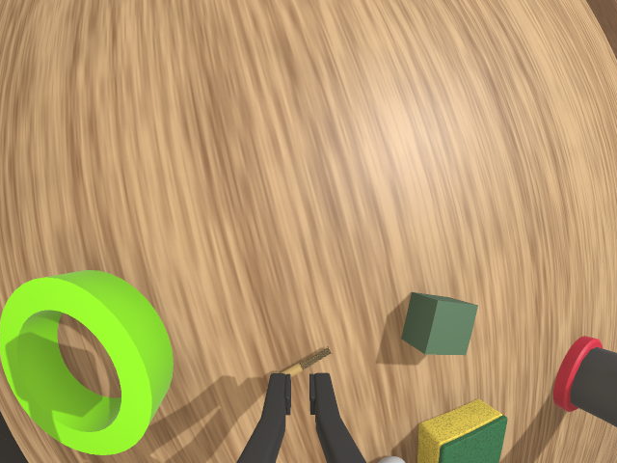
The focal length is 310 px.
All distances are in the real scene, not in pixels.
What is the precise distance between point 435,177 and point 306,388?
174 millimetres

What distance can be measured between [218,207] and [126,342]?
9.6cm

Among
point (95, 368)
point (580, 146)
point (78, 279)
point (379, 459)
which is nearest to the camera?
point (78, 279)

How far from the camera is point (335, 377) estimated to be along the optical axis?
193 mm

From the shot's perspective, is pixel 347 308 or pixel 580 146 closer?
pixel 347 308

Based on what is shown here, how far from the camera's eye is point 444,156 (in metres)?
0.211

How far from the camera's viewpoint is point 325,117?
19.7 cm

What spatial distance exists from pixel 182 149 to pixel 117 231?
6.9 cm

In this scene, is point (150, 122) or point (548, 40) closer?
point (150, 122)

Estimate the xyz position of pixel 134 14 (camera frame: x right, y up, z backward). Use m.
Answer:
(-0.136, 0.172, -0.174)

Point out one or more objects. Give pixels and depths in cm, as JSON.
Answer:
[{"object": "cube", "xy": [439, 324], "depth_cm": 17.0}, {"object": "bolt", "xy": [306, 363], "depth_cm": 18.2}]

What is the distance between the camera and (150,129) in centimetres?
17.7

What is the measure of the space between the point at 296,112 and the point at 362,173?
0.060m

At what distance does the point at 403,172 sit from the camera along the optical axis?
0.205m

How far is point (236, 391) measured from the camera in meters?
0.182

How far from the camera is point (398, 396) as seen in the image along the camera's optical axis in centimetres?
20.1

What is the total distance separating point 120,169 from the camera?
173 mm

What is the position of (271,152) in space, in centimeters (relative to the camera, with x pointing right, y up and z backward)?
(-2.3, 5.0, -19.0)
